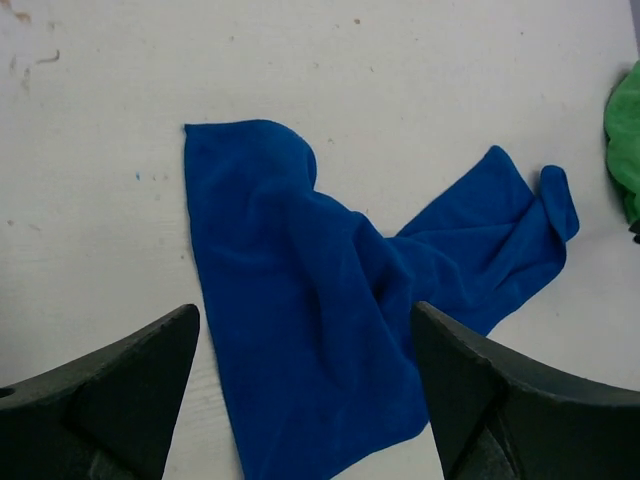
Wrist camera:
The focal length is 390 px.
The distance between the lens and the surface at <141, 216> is 26.8 cm.
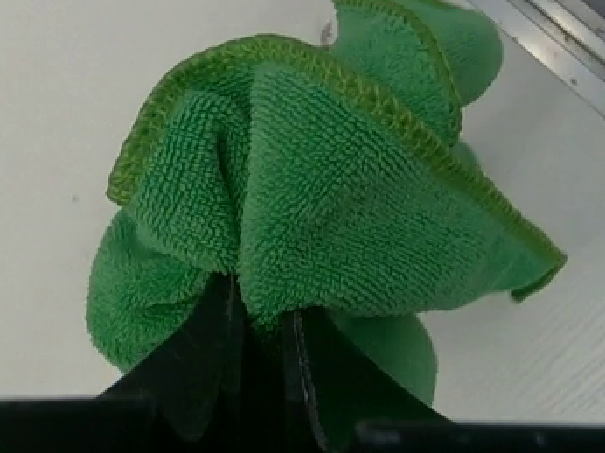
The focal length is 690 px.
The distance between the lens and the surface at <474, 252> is 14.5 cm.
